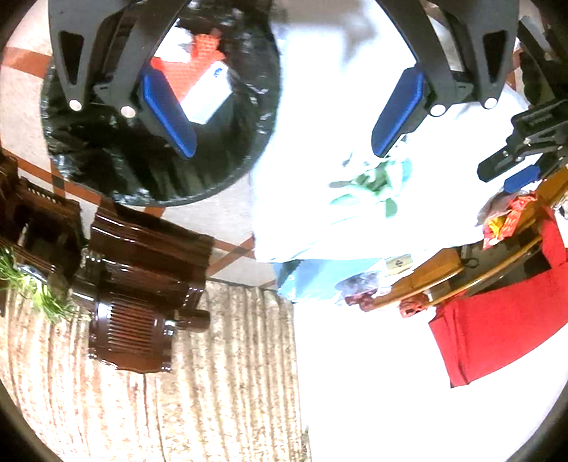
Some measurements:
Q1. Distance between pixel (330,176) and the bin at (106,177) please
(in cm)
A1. Roughly 38.6 cm.

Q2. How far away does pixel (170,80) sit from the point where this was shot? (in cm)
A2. Roughly 24.3 cm.

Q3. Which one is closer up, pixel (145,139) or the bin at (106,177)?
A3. The bin at (106,177).

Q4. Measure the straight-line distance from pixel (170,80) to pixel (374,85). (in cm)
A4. Roughly 28.9 cm.

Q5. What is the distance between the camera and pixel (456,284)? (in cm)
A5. Roughly 111.7 cm.

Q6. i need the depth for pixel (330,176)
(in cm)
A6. Roughly 36.2 cm.

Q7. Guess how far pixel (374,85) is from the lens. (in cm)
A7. Roughly 22.6 cm.

